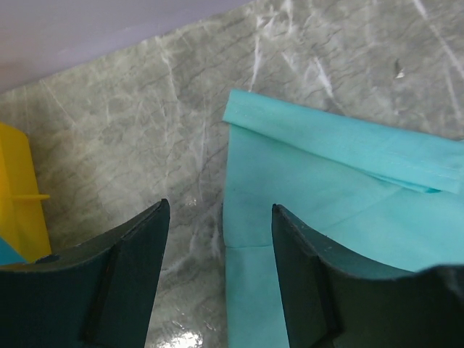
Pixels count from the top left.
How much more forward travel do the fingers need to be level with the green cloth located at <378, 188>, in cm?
Roughly 4.4 cm.
